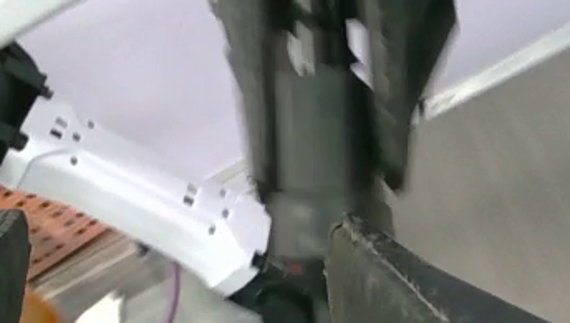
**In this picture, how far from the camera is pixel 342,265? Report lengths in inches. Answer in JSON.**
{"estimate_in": 5.4}

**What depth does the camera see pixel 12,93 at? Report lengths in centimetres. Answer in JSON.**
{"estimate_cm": 46.9}

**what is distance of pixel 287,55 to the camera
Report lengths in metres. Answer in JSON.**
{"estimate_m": 0.194}

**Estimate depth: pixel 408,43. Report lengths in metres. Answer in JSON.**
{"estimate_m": 0.187}

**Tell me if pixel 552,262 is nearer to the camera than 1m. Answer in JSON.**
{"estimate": true}

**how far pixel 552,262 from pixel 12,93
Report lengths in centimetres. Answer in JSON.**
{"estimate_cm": 41.7}

